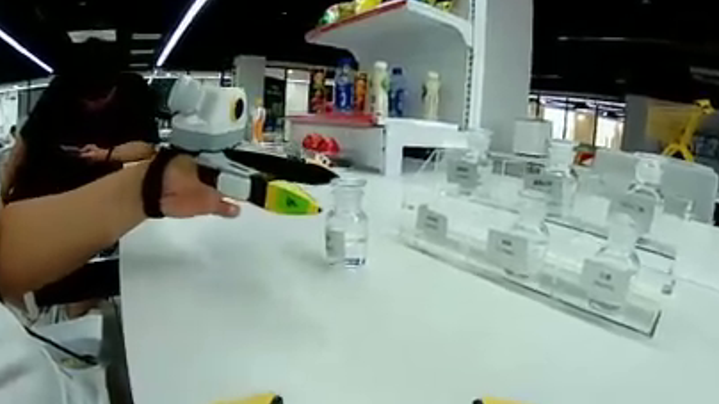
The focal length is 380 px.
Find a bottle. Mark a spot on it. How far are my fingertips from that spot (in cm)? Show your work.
Where the fingertips would meet: at (412, 374), depth ≈ 12.8 cm
Bottle: at (347, 223), depth ≈ 38.6 cm
Ahead = object depth − fingertip depth = 38.6 − 12.8 = 25.8 cm
Right of the fingertips ≈ -4.6 cm
Down from the fingertips ≈ -5.3 cm
Total distance = √(ahead² + right² + down²) = √(25.8² + (-4.6)² + (-5.3)²) = 26.7 cm
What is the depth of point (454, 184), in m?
0.490
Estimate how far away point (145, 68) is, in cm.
522.1
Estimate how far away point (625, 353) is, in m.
0.242
